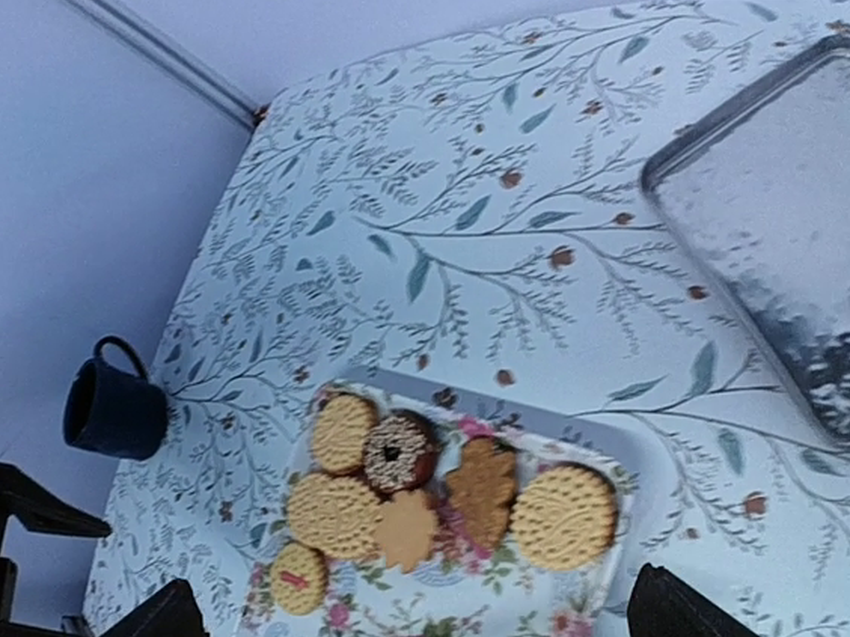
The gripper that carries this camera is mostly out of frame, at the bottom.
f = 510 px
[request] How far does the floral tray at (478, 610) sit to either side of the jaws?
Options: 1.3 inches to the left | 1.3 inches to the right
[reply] 1.3 inches to the right
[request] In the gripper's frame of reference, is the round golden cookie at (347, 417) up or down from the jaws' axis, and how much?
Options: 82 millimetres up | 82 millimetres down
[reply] 82 millimetres down
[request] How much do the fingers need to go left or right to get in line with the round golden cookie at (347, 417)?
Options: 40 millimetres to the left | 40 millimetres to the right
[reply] 40 millimetres to the left
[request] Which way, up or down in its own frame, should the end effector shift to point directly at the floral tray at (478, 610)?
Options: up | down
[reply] down
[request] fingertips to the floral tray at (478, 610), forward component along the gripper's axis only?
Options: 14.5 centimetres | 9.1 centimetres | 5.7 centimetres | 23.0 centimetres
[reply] 9.1 centimetres
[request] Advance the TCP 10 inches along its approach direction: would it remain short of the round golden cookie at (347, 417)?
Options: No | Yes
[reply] No
